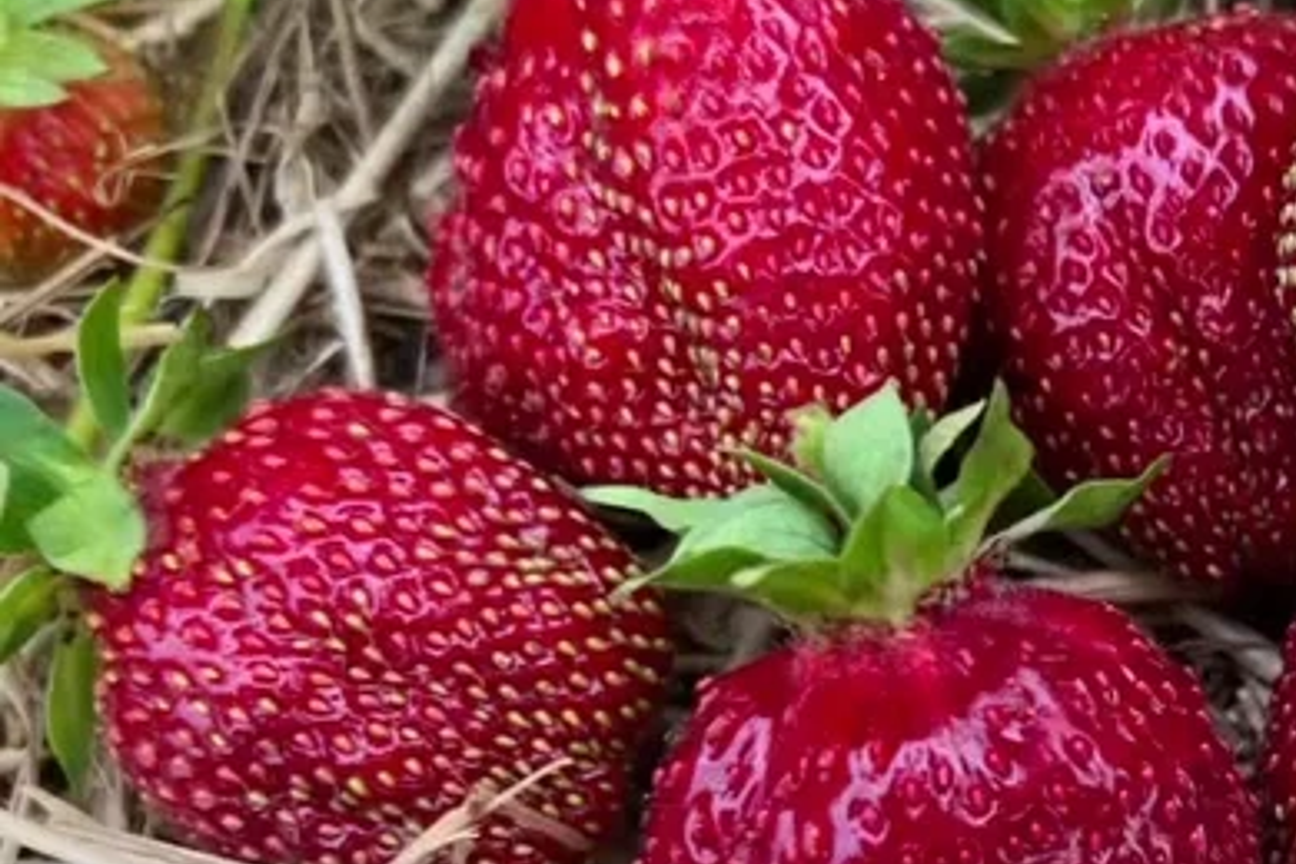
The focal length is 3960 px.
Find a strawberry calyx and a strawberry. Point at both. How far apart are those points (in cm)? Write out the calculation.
Strawberry calyx: pixel (868, 510), depth ≈ 24.5 cm
Strawberry: pixel (938, 852), depth ≈ 24.9 cm
Difference in the image plane ≈ 2.2 cm
Depth difference = 24.9 − 24.5 = 0.4 cm
Straight-line distance = √(difference in the image plane² + depth difference²) = √(2.2² + 0.4²) = 2.2 cm
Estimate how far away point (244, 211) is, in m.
0.308
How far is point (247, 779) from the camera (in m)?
0.268
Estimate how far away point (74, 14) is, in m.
0.307
